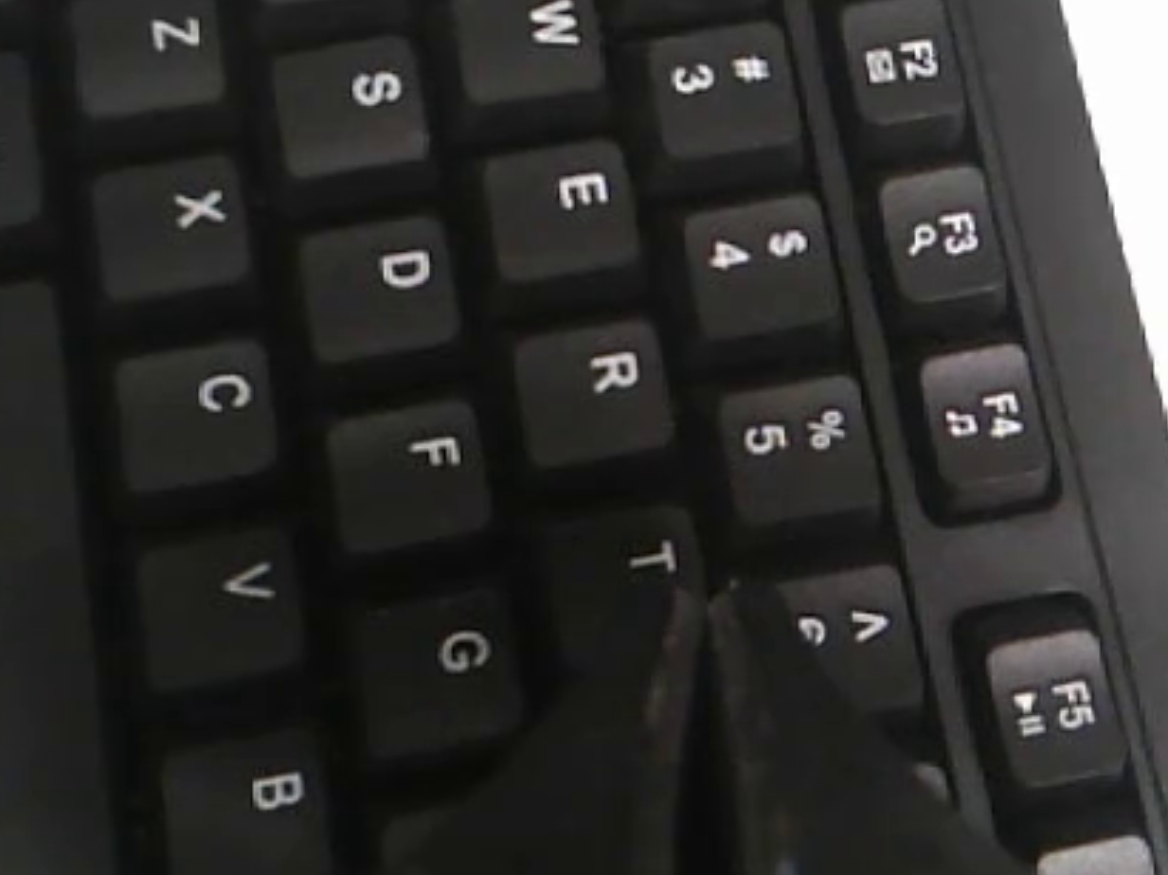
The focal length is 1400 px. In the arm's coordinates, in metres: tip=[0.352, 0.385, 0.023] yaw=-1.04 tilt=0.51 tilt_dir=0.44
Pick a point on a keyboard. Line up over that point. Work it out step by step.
Keyboard: pixel (404, 211)
Where the gripper would land: (689, 744)
Gap right in the image ≈ -0.030 m
Gap up in the image ≈ 0.052 m
Image right, in the arm's axes = (cos(yaw), sin(yaw)) = (cos(-1.04), sin(-1.04)) = (0.506, -0.862)
Image up, in the arm's axes = (-sin(yaw), cos(yaw)) = (0.862, 0.506)
Move = gap right * image right + gap up * image up = -0.030 * (0.506, -0.862) + 0.052 * (0.862, 0.506) = (0.030, 0.052) m
Goal = tip + move = (0.352, 0.385) + (0.030, 0.052) = (0.382, 0.437) m
Length of the move = sqrt(0.030^2 + 0.052^2) = 0.060 m
Lined up already (within 0.02 m)? 0.060 >= 0.02, so no
